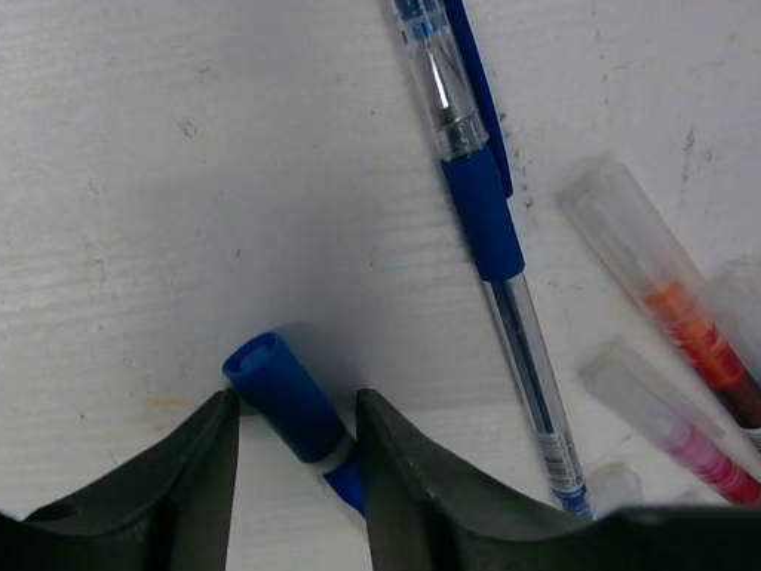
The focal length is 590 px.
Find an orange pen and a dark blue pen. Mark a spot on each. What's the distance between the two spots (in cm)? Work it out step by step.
Orange pen: pixel (607, 206), depth ≈ 12.6 cm
Dark blue pen: pixel (429, 8), depth ≈ 10.7 cm
Difference across the image ≈ 5.5 cm
Depth difference = 12.6 − 10.7 = 1.9 cm
Straight-line distance = √(difference across the image² + depth difference²) = √(5.5² + 1.9²) = 5.8 cm
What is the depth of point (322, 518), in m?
0.17
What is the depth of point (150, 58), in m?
0.12
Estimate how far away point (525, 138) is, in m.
0.12
